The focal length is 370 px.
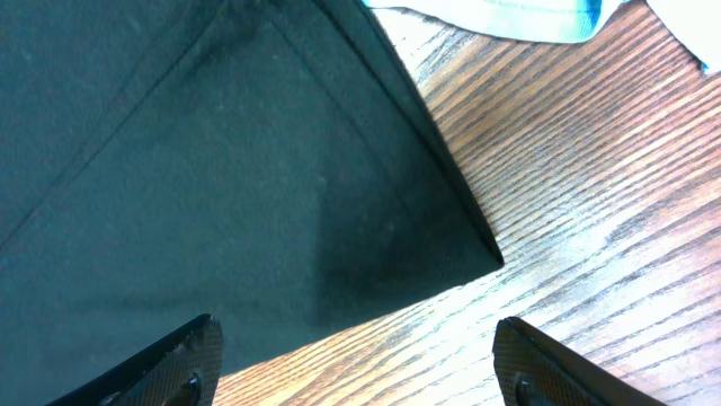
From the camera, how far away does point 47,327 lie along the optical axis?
0.23 m

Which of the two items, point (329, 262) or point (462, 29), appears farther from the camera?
point (329, 262)

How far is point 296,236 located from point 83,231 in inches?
4.71

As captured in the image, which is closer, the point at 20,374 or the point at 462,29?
the point at 462,29

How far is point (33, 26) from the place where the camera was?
0.509ft

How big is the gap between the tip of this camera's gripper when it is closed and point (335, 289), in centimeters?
7.7

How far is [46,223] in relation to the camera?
195 mm

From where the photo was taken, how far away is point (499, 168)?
13.8cm

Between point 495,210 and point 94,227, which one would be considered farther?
point 94,227

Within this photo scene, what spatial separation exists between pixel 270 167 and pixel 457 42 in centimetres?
8.7

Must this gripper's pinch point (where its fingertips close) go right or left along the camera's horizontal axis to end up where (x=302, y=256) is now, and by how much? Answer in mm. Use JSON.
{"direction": "left", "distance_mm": 25}

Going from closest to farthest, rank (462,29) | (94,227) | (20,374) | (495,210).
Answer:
(462,29), (495,210), (94,227), (20,374)

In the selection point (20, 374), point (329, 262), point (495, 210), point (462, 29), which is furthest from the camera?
point (20, 374)

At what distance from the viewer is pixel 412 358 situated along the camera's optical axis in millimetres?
178

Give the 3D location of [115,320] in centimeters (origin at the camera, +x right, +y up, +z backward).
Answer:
(-14.1, -6.9, -21.1)

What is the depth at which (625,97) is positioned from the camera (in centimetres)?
12.1

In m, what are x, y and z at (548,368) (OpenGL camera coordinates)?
(0.036, -0.032, -0.069)

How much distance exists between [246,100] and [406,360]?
0.461ft

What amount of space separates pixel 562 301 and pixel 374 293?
0.261 ft

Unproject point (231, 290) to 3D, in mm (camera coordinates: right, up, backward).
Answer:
(-63, -45, -184)

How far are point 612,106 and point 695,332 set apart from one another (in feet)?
0.33

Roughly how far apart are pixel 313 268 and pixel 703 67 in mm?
158

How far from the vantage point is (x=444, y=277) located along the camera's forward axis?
0.518ft

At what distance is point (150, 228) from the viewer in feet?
0.59

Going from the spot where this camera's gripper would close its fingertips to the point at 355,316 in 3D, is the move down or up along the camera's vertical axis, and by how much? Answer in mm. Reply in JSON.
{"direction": "down", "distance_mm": 20}

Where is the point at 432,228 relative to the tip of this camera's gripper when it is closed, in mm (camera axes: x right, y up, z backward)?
(31, 24, -56)

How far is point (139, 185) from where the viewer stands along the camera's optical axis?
0.17m
